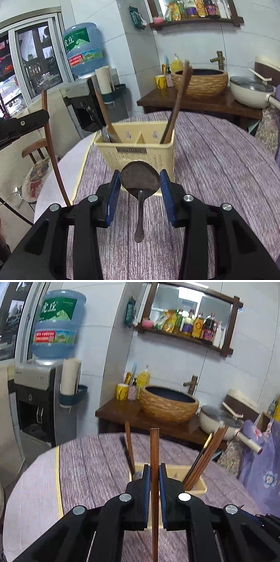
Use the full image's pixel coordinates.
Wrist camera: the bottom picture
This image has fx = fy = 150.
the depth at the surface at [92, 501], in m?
0.337

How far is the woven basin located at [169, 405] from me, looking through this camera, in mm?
793

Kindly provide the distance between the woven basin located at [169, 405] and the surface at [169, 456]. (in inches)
12.2

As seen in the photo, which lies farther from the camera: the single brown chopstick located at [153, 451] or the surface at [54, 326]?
surface at [54, 326]

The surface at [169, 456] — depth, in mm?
582

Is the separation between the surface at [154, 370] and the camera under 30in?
No

